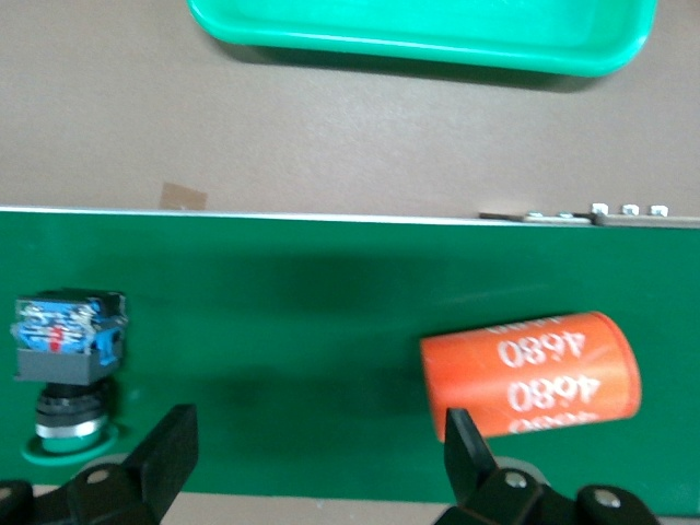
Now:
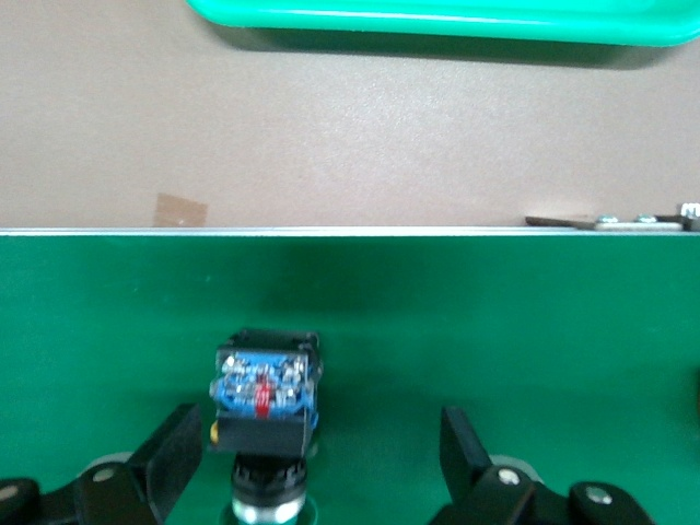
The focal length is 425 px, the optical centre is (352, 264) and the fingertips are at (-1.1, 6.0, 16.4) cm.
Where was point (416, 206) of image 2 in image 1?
[387, 200]
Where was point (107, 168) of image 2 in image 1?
[120, 159]
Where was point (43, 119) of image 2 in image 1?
[65, 115]
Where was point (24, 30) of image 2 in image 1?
[53, 37]
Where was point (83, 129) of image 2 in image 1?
[100, 124]
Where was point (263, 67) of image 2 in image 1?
[259, 77]
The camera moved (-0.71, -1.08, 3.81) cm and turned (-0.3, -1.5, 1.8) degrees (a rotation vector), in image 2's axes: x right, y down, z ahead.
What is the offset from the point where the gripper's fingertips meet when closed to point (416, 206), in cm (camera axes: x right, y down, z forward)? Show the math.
Same point in image 1: (387, 200)
Lens distortion: small
With the camera's turn undone = (387, 200) rotated by (0.3, 1.5, -1.8) degrees = (396, 196)
Disparity in x = 396 - 416 = -20 px
Pixels from centre = 396 - 352 = 44 px
Depth = (focal length × move right - pixels from centre × move ahead) / disparity = (425 × (-0.71) - 44 × 3.81) / (-20) = (-301.75 - 167.64) / (-20) = -469.39 / (-20) = 23.5 cm
Right of the camera = (x - centre x) × depth / focal length = (416 - 352) × 23.5 / 425 = 3.5 cm
Down from the camera = (y - centre y) × depth / focal length = (206 - 264) × 23.5 / 425 = -3.2 cm
From the fingertips = (right, down, depth) - fingertips = (3.5, -3.2, 23.5) - (-1.1, 6.0, 16.4) = (4.6, -9.2, 7.1) cm
If I closed now, would that point be between the fingertips? no
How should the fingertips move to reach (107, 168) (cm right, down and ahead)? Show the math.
Same point in image 1: (120, 159)
Lens distortion: small
With the camera's turn undone = (120, 159) rotated by (0.3, 1.5, -1.8) degrees = (131, 165)
Disparity in x = 131 - 107 = 24 px
Pixels from centre = 131 - 352 = -221 px
Depth = (focal length × move right - pixels from centre × move ahead) / disparity = (425 × (-0.71) - (-221) × 3.81) / 24 = (-301.75 - (-842.01)) / 24 = 540.26 / 24 = 22.5 cm
Right of the camera = (x - centre x) × depth / focal length = (107 - 352) × 22.5 / 425 = -13.0 cm
Down from the camera = (y - centre y) × depth / focal length = (168 - 264) × 22.5 / 425 = -5.1 cm
From the fingertips = (right, down, depth) - fingertips = (-13.0, -5.1, 22.5) - (-1.1, 6.0, 16.4) = (-11.9, -11.1, 6.1) cm
If I closed now, would that point be between the fingertips? no
